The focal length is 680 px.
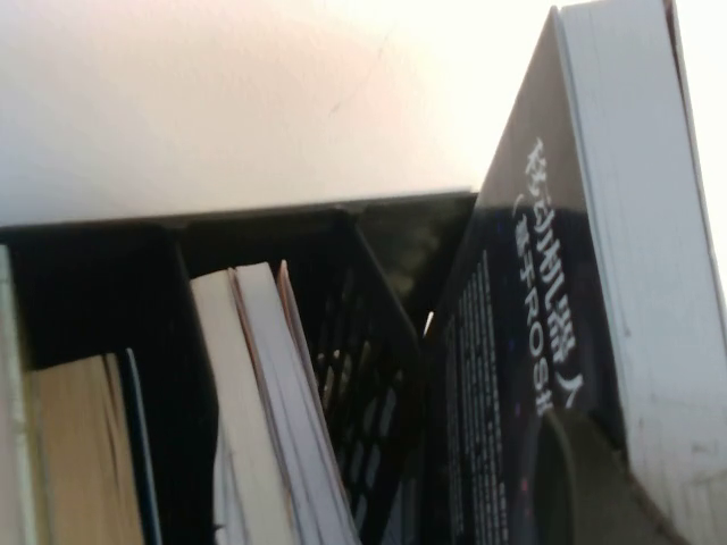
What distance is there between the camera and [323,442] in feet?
0.77

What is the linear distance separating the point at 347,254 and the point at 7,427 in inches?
6.49

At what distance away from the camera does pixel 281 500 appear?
21.9 cm

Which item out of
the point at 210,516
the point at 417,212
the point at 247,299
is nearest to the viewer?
the point at 210,516

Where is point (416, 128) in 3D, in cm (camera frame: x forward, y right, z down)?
(31.5, 2.4, -6.8)

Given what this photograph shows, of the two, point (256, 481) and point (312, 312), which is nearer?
point (256, 481)

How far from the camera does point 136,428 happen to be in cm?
23.2

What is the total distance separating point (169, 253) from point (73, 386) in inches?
2.46

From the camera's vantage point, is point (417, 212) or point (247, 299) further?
point (417, 212)

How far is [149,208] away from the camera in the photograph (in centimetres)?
29.0

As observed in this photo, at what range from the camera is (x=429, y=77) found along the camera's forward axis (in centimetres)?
30.0

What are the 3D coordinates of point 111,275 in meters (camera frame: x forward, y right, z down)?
(0.277, -0.102, 0.000)

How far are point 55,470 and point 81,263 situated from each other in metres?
0.08

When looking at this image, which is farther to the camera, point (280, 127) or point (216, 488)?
point (280, 127)

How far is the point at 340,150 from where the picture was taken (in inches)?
12.07

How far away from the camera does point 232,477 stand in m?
0.22

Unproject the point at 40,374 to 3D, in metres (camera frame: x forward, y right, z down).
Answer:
(0.230, -0.109, 0.033)

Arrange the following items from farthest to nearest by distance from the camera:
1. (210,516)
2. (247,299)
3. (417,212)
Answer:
(417,212) > (247,299) > (210,516)

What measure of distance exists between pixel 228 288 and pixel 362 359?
8.5cm

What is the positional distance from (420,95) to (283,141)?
65mm

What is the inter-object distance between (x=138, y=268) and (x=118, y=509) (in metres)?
0.10

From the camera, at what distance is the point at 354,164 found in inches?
12.50

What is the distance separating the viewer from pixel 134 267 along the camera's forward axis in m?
0.28
